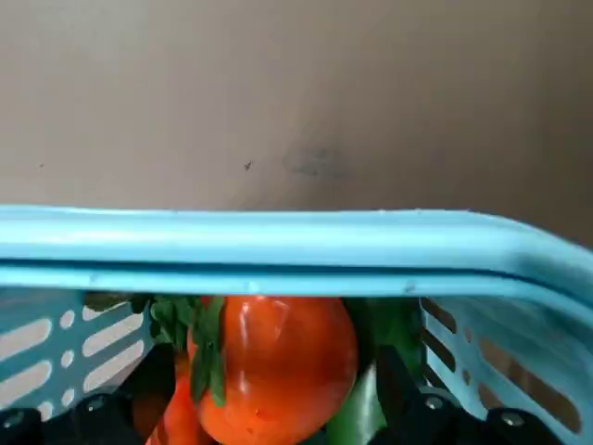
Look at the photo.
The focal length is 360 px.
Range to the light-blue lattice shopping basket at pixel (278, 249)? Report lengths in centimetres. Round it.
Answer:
6 centimetres.
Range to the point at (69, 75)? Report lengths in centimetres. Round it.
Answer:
22 centimetres.
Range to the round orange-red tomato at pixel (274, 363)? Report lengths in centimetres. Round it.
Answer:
14 centimetres.
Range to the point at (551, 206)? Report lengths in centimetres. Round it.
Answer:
20 centimetres.
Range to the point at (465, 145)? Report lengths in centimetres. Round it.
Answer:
20 centimetres.
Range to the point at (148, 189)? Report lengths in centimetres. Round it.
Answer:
22 centimetres.
